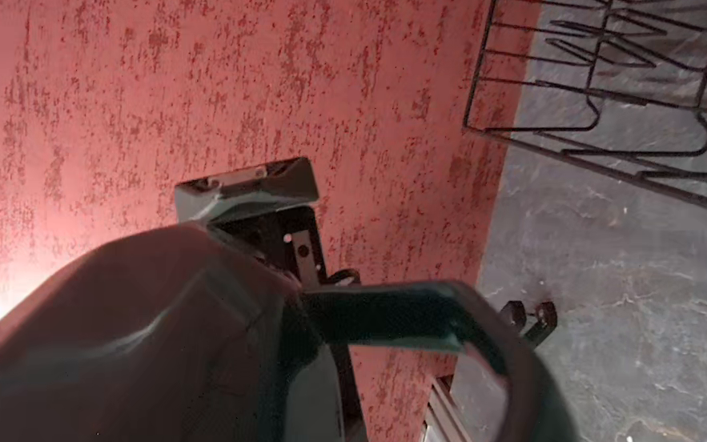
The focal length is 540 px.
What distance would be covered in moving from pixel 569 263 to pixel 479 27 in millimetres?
353

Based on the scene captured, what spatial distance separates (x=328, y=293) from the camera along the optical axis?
12.0 cm

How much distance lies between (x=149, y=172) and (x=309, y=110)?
23.3 cm

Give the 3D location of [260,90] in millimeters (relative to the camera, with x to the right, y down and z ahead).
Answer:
(-128, -164, 730)

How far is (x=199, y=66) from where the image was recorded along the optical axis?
71.0 cm

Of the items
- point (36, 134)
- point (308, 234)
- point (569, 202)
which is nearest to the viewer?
point (308, 234)

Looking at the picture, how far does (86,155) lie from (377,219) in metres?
0.410

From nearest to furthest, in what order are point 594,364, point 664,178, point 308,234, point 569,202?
point 308,234
point 664,178
point 594,364
point 569,202

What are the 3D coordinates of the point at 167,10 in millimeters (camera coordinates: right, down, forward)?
(-241, -252, 690)

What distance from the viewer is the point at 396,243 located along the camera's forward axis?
807mm

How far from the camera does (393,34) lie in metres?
0.745

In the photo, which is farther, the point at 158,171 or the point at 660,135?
the point at 158,171

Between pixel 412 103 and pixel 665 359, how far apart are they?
1.486 feet

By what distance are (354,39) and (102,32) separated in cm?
32.7

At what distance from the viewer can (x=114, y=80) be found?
0.696m

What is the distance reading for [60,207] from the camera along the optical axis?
2.350 ft

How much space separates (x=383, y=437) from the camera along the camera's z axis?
87.8cm

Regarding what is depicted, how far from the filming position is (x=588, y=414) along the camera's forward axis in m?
0.506

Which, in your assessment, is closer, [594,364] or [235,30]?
[594,364]

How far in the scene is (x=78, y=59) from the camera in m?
0.683

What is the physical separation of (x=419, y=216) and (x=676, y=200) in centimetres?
39.5

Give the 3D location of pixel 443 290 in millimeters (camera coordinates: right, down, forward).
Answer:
(16, 12, 101)

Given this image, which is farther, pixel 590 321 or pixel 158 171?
pixel 158 171
